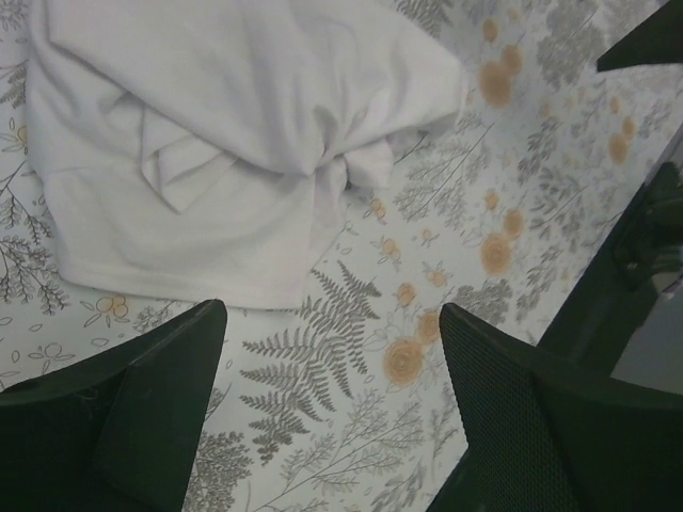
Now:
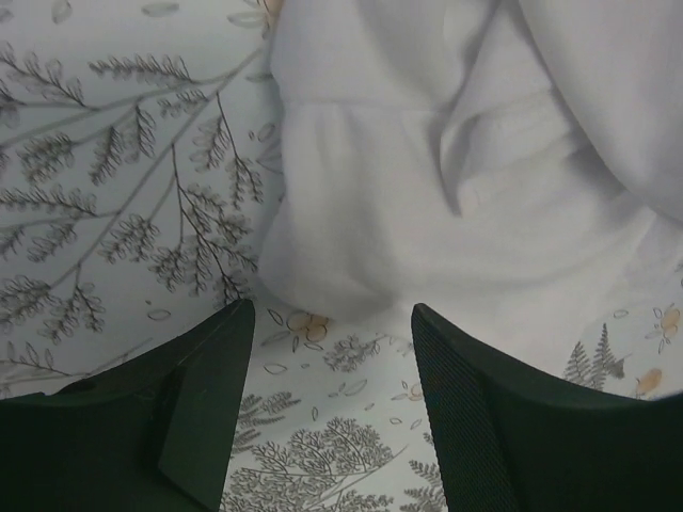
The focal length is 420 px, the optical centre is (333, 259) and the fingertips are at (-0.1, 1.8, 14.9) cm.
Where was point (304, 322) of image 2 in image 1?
[109, 304]
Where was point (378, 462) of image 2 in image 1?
[213, 402]
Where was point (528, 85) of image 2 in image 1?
[177, 135]
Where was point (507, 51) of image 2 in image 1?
[154, 123]
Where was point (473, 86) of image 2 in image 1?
[145, 143]
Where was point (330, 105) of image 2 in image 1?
[64, 172]
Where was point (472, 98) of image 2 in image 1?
[146, 148]
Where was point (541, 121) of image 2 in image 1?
[197, 149]
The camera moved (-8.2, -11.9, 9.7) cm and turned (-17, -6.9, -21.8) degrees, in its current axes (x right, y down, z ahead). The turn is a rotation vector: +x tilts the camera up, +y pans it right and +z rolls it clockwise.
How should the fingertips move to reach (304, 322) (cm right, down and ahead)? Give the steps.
In image 1: (109, 304)
Lens distortion: small
Corrected for the turn = (109, 304) rotated by (17, 6.9, 21.8) degrees = (185, 105)
Disparity in y = 105 - 322 = -217 px
Pixels from centre = 105 - 259 = -154 px
Depth = (focal length * move down - pixels from centre * move ahead) / disparity = (420 * (-11.9) - (-154) * 9.7) / (-217) = (-4998 - (-1493.8)) / (-217) = -3504.2 / (-217) = 16.1 cm
Right of the camera = (x - centre x) * depth / focal length = (304 - 333) * 16.1 / 420 = -1.1 cm
Down from the camera = (y - centre y) * depth / focal length = (322 - 259) * 16.1 / 420 = 2.4 cm
Offset = (right, down, depth) - fingertips = (-1.1, 2.4, 16.1) - (-0.1, 1.8, 14.9) = (-1.0, 0.6, 1.2) cm
Between the fingers? maybe
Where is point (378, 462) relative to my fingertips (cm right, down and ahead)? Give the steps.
In image 1: (213, 402)
Lens distortion: small
Corrected for the turn = (213, 402) rotated by (17, 6.9, 21.8) degrees = (250, 232)
Disparity in y = 232 - 462 = -230 px
Pixels from centre = 232 - 259 = -27 px
Depth = (focal length * move down - pixels from centre * move ahead) / disparity = (420 * (-11.9) - (-27) * 9.7) / (-230) = (-4998 - (-261.9)) / (-230) = -4736.1 / (-230) = 20.6 cm
Right of the camera = (x - centre x) * depth / focal length = (378 - 333) * 20.6 / 420 = 2.2 cm
Down from the camera = (y - centre y) * depth / focal length = (462 - 259) * 20.6 / 420 = 10.0 cm
Offset = (right, down, depth) - fingertips = (2.2, 10.0, 20.6) - (-0.1, 1.8, 14.9) = (2.3, 8.2, 5.7) cm
Between the fingers? no
